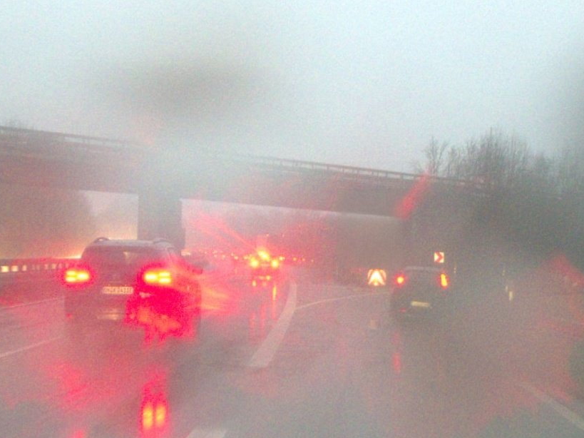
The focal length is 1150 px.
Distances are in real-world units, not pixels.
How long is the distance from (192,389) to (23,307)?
108 inches

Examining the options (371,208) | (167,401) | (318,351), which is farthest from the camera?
(371,208)

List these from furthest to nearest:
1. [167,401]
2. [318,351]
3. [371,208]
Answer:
[371,208]
[318,351]
[167,401]

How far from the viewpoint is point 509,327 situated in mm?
24573

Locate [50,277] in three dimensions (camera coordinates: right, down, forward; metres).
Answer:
(-3.53, 0.81, 17.18)

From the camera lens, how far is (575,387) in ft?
47.0

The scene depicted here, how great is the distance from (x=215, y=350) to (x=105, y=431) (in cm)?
199

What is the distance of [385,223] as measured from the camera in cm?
7513

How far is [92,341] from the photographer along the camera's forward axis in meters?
17.3

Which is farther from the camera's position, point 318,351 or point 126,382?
point 318,351

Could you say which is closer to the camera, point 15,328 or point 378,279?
point 15,328

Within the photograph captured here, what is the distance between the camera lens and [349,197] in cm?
7527

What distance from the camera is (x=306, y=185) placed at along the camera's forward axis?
75.3 meters

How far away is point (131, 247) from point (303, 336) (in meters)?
34.5

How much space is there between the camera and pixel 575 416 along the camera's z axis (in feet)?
37.4

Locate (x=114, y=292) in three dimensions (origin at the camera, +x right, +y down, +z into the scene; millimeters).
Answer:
(-2633, 1047, 17364)

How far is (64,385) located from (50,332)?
0.78 metres

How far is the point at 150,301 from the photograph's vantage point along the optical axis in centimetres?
1743

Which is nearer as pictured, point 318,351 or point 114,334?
point 114,334

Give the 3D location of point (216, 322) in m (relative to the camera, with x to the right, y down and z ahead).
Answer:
(-1.13, 1.48, 17.47)

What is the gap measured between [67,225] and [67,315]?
1.29 meters

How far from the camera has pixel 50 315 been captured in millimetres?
17401

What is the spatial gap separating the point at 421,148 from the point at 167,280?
191 feet
